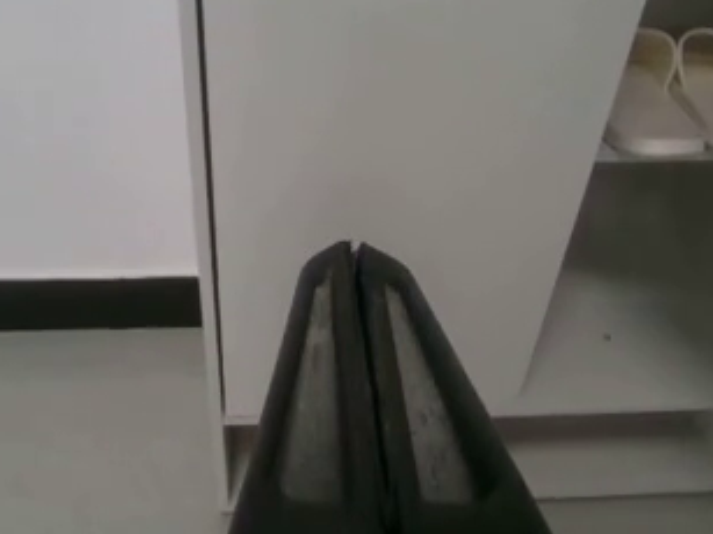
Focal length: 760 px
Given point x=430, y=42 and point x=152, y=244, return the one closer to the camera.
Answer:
Point x=430, y=42
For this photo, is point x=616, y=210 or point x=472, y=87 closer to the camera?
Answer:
Point x=472, y=87
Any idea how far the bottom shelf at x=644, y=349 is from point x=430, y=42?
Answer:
438 mm
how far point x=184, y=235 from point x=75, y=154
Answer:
146 mm
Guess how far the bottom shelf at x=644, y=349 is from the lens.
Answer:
752 mm
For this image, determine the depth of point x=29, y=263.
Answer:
845 mm
